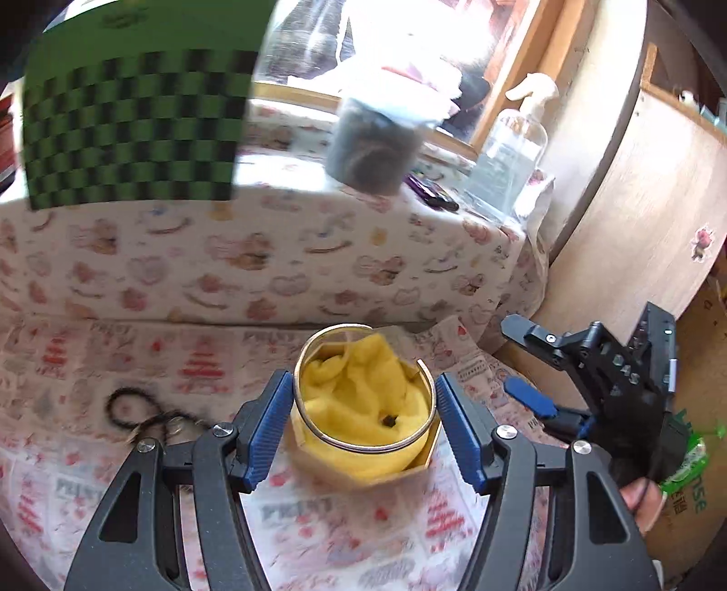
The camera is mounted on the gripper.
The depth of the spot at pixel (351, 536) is 14.8cm.
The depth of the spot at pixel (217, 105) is 10.2cm.
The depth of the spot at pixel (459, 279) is 31.7cm.
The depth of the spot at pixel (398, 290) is 29.6cm.
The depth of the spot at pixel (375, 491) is 18.1cm.
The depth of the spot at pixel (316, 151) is 25.9cm.
